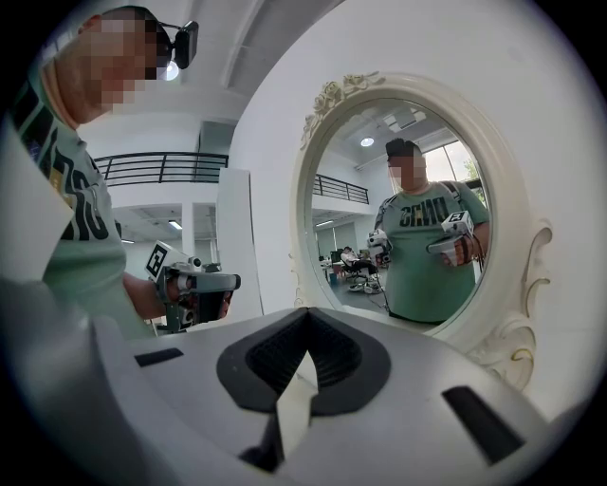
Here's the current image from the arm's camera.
<question>farther from camera: pixel column 249, row 263 or pixel column 289, row 264? Return JSON.</question>
<answer>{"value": "pixel column 249, row 263"}</answer>
<question>Taking depth into account, what's the distance between pixel column 249, row 263 and pixel column 255, row 154? (Unit: meters) Return JSON.</question>
<answer>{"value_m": 0.872}</answer>
<question>Is it more than 0.17 m from the camera to pixel column 301, row 152? Return JSON.</question>
<answer>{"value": true}</answer>
<question>Pixel column 205, row 158 vs pixel column 237, row 237: is the first one farther from the camera? Return JSON.</question>
<answer>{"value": true}</answer>
<question>Pixel column 260, row 116: more than 2 m from the lens or not? Return JSON.</question>
<answer>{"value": false}</answer>
